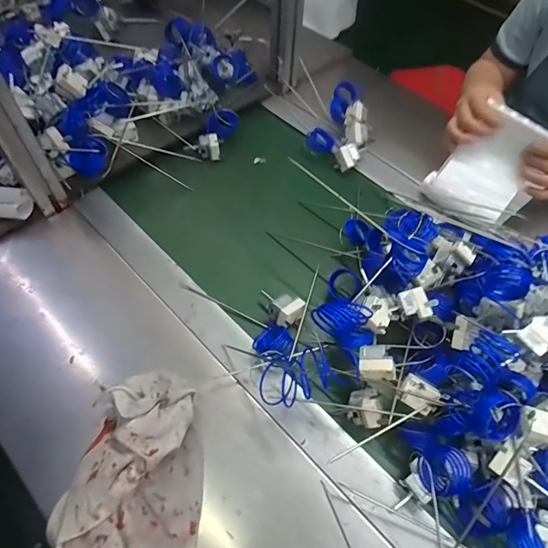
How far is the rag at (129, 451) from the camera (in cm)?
38.3
